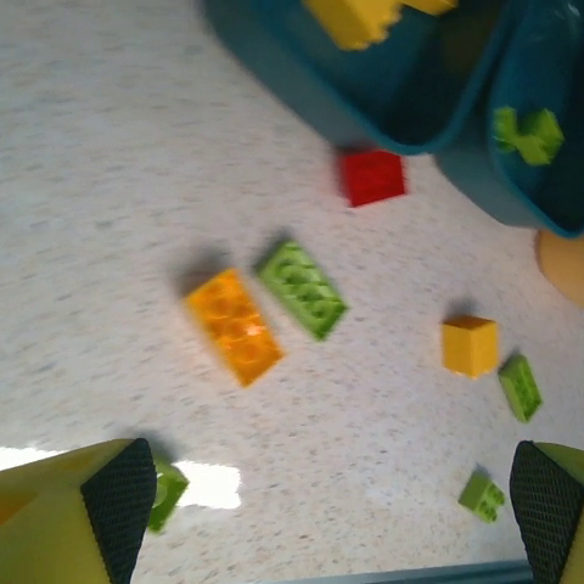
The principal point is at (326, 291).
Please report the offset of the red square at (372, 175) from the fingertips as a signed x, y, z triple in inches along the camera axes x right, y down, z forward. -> (1.1, -4.2, 8.2)
